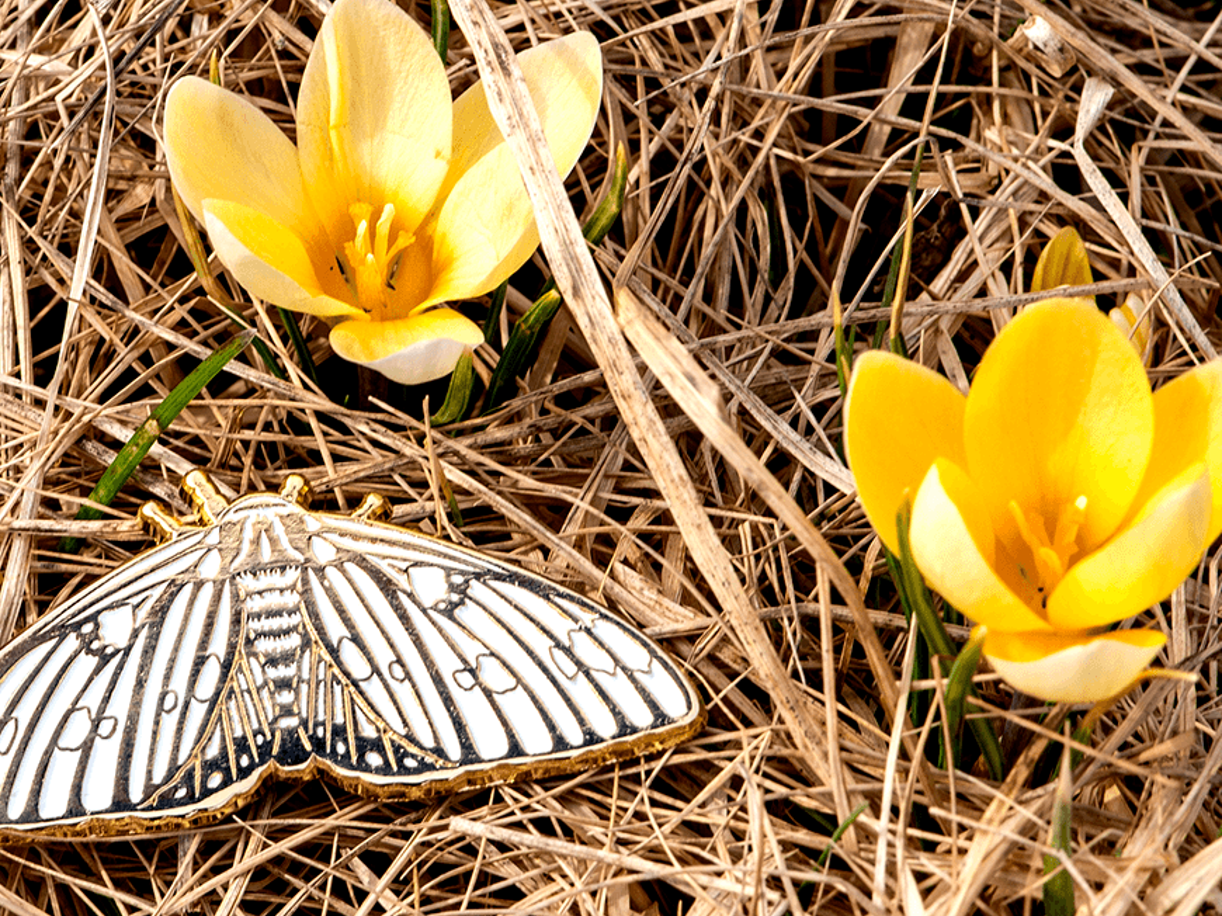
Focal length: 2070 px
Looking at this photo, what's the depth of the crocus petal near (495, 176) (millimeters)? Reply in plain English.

That's 172 millimetres.

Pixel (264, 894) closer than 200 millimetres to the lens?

Yes.

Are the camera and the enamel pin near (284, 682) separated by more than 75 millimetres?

Yes.

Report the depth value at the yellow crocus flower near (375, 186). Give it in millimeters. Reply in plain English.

The camera is 175 millimetres from the yellow crocus flower near (375, 186).

